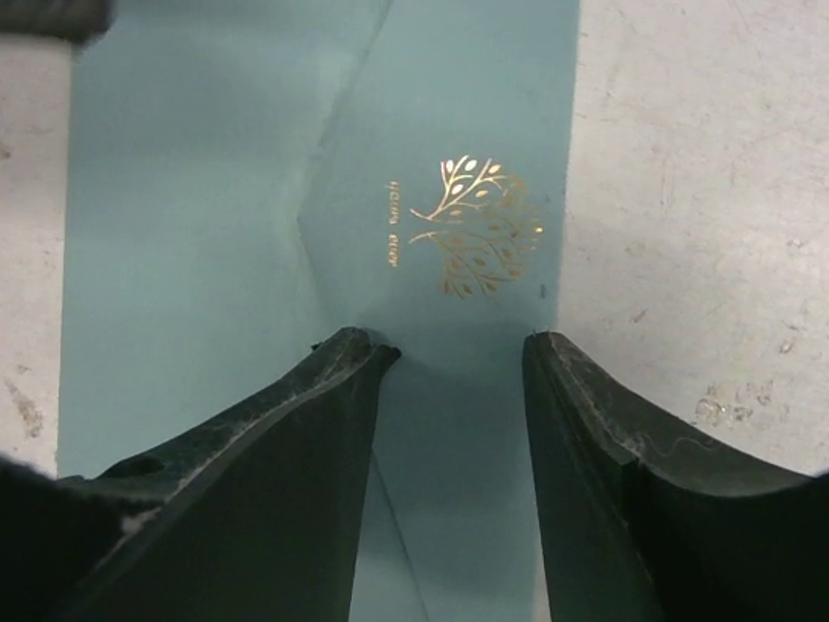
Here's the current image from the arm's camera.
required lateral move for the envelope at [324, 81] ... Left.
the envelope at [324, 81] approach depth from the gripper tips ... 45 millimeters.
